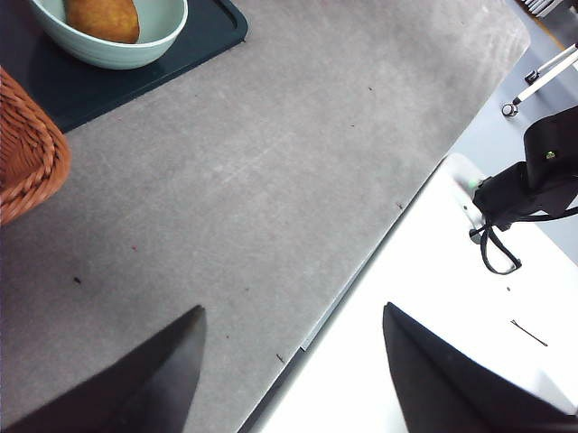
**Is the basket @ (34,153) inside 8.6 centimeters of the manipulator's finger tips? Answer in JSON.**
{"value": false}

